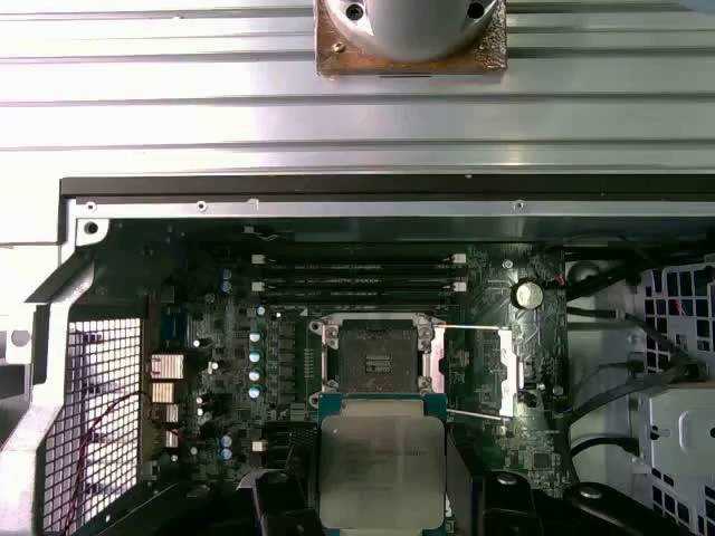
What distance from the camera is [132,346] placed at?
0.957 feet

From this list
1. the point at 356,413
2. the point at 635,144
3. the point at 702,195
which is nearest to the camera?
the point at 356,413

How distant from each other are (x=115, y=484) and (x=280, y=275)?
17.1 cm

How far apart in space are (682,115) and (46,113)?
1.757 ft

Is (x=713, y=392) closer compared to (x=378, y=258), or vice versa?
(x=713, y=392)

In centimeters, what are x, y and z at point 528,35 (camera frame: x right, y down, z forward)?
(14.7, -20.1, 37.1)

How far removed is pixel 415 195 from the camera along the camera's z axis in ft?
0.625

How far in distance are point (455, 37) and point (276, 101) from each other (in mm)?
152

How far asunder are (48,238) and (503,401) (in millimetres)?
271

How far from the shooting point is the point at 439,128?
1.207ft

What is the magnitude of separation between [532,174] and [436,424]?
0.113 metres

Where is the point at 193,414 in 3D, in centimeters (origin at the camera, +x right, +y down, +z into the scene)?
(-12.1, 10.7, 33.2)

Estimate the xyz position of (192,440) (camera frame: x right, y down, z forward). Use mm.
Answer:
(-121, 125, 327)

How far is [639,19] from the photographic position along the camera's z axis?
1.212 ft

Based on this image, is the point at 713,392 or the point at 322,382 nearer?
the point at 713,392

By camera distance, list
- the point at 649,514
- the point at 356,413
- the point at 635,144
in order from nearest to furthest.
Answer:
1. the point at 649,514
2. the point at 356,413
3. the point at 635,144

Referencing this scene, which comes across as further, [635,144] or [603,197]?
[635,144]

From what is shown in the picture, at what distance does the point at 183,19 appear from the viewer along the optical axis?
0.382 meters

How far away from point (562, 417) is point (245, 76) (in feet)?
1.222

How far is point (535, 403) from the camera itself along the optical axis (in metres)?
0.327

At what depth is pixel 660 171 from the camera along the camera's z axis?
359mm

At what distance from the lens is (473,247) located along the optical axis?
0.338m

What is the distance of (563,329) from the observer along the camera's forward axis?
33.3 centimetres
